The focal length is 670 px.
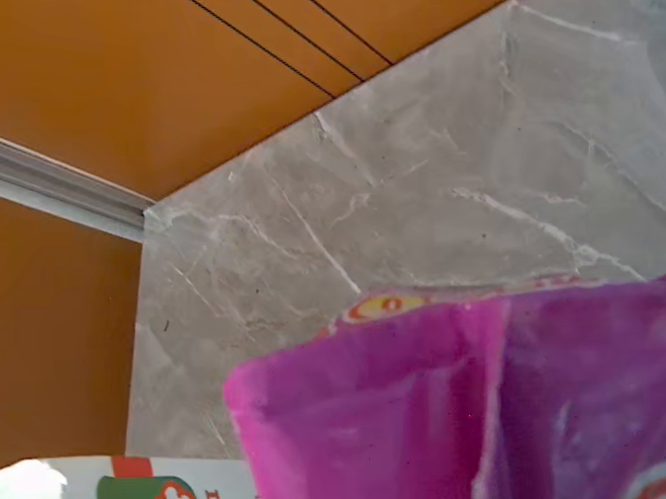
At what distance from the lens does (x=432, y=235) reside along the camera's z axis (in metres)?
0.507

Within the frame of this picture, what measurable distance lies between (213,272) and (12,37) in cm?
25.3

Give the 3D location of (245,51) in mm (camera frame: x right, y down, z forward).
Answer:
(-72, -156, 624)

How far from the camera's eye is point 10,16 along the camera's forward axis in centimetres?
60.4

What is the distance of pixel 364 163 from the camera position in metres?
0.586

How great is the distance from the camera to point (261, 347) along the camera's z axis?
622mm

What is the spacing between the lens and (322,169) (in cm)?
62.6

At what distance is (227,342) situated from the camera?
666 mm

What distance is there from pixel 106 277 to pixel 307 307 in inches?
14.27

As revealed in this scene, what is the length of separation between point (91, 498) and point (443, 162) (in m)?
0.348

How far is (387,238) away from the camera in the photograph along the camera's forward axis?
542mm

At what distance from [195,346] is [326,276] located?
19.6 centimetres

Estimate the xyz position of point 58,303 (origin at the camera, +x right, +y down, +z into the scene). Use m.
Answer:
(-0.310, 0.065, 0.800)

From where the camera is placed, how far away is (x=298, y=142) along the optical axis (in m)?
0.665

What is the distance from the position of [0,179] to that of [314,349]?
80.2cm

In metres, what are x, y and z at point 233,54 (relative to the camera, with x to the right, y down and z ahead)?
(-0.084, -0.154, 0.629)

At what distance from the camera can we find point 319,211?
2.011 ft

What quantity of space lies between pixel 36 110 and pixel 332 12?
0.330 m
